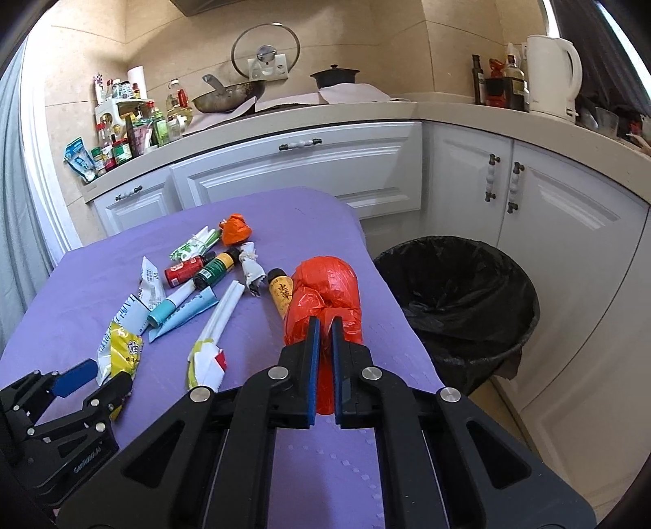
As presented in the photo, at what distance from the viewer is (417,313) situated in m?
0.43

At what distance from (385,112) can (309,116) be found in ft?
0.78

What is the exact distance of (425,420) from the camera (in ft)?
0.20

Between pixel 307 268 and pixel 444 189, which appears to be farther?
pixel 444 189

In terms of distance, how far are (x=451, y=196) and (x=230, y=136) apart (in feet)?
2.24

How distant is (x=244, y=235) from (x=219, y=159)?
0.43 meters

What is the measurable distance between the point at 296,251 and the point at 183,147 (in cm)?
59.4

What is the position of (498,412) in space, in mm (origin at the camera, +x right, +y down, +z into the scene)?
(532, 463, 534)

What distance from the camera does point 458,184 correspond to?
0.64m

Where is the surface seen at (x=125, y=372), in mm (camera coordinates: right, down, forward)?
(-173, 95, 149)

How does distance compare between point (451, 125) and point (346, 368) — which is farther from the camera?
point (451, 125)

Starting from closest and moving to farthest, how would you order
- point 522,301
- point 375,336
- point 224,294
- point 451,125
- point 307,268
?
point 307,268, point 375,336, point 224,294, point 522,301, point 451,125

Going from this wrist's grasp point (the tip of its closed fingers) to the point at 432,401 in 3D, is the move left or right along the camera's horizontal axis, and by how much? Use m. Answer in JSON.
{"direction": "right", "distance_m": 0.033}

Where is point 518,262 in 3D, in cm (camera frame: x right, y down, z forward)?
(45.3, 0.0, 46.6)

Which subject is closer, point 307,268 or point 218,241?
point 307,268

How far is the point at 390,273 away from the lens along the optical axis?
0.42 metres

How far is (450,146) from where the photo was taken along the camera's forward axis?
0.61m

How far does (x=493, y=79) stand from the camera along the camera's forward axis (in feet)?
2.02

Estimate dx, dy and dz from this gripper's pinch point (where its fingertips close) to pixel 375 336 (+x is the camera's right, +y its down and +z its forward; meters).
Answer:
(0.036, 0.019, 0.051)

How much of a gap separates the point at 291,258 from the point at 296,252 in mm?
12

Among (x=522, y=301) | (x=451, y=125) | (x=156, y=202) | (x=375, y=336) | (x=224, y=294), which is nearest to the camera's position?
(x=375, y=336)

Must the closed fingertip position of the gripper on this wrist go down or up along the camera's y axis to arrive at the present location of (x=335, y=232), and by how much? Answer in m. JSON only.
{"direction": "up", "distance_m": 0.076}

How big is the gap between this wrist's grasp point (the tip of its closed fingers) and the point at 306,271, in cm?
3.8

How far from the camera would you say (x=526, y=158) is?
36.4 cm

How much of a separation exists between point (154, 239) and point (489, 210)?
0.77m

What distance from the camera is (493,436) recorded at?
0.04m

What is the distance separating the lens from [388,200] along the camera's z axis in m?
0.80
